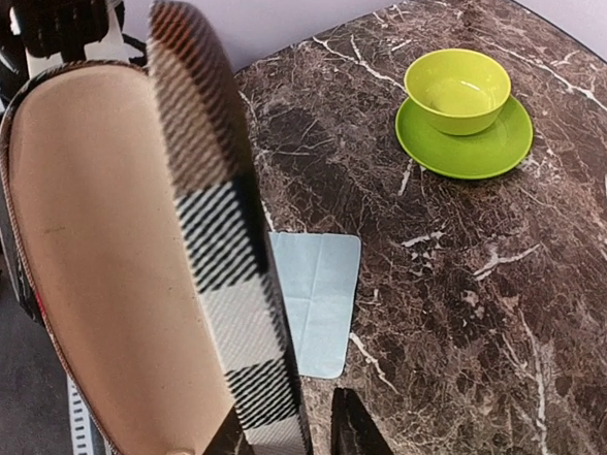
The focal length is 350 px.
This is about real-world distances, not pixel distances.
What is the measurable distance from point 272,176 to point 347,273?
0.15m

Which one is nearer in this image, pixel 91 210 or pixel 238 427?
pixel 238 427

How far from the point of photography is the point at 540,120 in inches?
12.94

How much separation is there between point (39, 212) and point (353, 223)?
28.5 centimetres

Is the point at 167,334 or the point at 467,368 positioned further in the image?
the point at 467,368

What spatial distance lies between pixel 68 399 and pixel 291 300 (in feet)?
1.02

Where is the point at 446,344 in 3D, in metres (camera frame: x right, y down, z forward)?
(0.116, 0.094, 0.260)

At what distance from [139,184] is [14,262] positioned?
5.4cm

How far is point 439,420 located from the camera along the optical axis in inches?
9.10

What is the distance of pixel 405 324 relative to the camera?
279 millimetres

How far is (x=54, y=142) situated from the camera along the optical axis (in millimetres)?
83

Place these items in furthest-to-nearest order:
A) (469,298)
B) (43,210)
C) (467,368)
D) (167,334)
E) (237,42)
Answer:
1. (237,42)
2. (469,298)
3. (467,368)
4. (167,334)
5. (43,210)

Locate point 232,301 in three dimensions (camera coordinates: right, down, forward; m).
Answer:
(-0.011, 0.012, 0.055)

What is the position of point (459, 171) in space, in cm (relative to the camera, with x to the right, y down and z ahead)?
(15.2, -5.4, 31.9)

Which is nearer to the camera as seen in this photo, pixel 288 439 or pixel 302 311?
pixel 288 439

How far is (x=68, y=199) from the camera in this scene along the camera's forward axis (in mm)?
92

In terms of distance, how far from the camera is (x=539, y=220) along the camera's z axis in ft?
0.92

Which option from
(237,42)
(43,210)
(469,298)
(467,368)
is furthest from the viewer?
(237,42)

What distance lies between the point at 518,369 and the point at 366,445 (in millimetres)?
236

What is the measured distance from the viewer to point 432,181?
1.107 ft

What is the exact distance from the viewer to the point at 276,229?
36.7 cm

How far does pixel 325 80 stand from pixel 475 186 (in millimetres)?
263

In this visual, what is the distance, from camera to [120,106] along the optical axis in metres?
0.09
